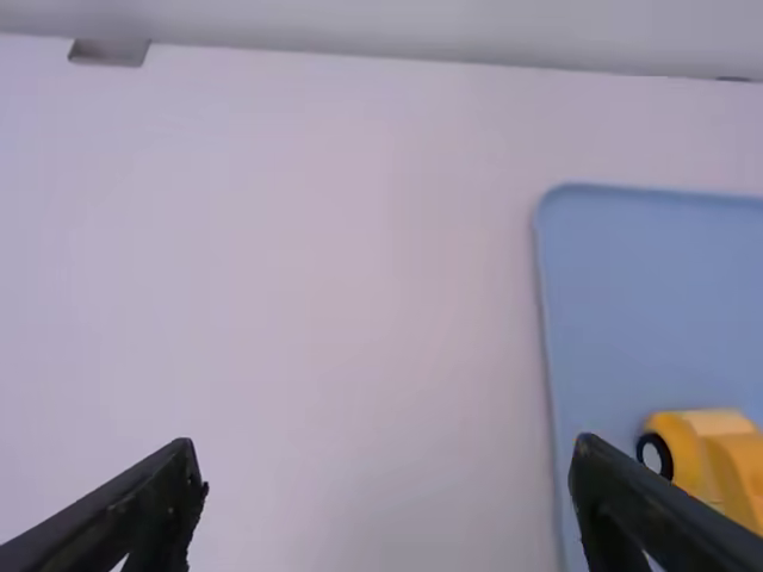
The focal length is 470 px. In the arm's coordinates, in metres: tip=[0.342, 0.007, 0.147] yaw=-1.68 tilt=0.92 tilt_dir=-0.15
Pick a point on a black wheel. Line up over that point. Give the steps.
Black wheel: pixel (655, 453)
Where the gripper would land: (373, 504)
Offset right in the picture ≈ 0.158 m
Offset up in the picture ≈ 0.024 m
Picture right, in the arm's axes = (cos(yaw), sin(yaw)) = (cos(-1.68), sin(-1.68)) = (-0.109, -0.994)
Picture up, in the arm's axes = (-sin(yaw), cos(yaw)) = (0.994, -0.109)
Move = offset right × picture right + offset up × picture up = 0.158 × (-0.109, -0.994) + 0.024 × (0.994, -0.109) = (0.007, -0.160) m
Goal = tip + move = (0.342, 0.007) + (0.007, -0.160) = (0.349, -0.153) m
Distance to move = √(0.007² + (-0.160)²) = 0.160 m
Lined up already (within 0.02 m)? 0.160 ≥ 0.02, so no
